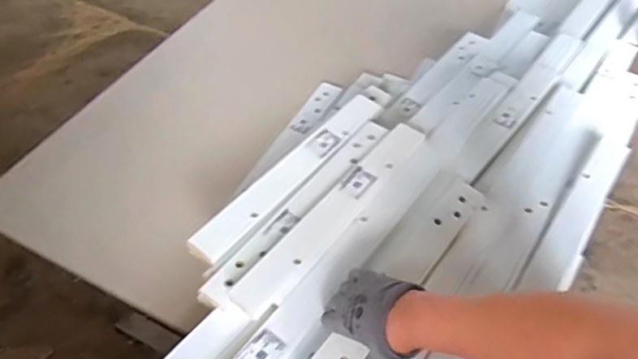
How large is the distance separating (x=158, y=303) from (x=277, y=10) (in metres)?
0.866

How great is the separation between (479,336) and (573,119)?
68.6 centimetres

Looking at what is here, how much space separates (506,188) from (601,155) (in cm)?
22.3

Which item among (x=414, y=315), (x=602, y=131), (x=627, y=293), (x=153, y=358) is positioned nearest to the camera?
(x=414, y=315)

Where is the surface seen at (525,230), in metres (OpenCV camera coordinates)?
(0.317, 0.078, 0.841)

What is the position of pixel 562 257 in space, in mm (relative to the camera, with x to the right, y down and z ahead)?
(371, 119, 836)

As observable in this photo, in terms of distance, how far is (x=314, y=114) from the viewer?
1.139 metres

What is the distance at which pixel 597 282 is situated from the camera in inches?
61.76

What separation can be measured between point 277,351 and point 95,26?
2.155 m

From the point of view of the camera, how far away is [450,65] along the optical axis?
1.142 metres

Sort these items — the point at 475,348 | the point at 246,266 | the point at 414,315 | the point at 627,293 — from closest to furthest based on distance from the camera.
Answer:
the point at 475,348
the point at 414,315
the point at 246,266
the point at 627,293

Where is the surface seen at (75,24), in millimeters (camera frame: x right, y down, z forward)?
(-1065, -678, 2405)

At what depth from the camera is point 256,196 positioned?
2.674ft

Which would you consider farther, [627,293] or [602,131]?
[627,293]

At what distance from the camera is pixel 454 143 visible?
0.913m

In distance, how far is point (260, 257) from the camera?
76.1 centimetres

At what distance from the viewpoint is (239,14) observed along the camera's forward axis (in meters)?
1.413

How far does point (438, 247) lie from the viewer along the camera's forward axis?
0.799 metres

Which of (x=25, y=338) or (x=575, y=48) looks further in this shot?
(x=25, y=338)

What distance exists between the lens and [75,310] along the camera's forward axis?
1.435m

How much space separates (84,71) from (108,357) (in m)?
1.260

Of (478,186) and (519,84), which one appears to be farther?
(519,84)

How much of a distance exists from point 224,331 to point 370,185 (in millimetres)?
297
